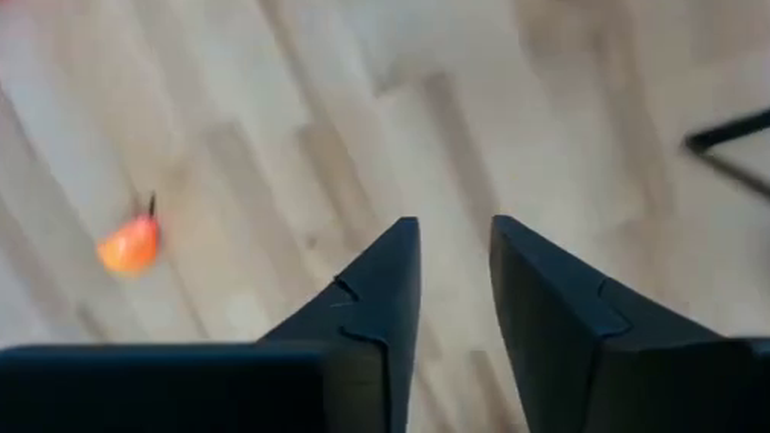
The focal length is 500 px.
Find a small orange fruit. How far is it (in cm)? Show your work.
Pixel: (127, 250)
Endpoints: (120, 229), (147, 265)
Span in pixels = sqrt((147 - 120)^2 + (265 - 229)^2) = 45 px
Physical span: about 2.9 cm
Distance = focal length * physical span / span in pixels = 500 * 2.9 / 45 = 32.2 cm
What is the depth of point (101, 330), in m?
0.351
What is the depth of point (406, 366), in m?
0.076
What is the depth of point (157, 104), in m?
0.304
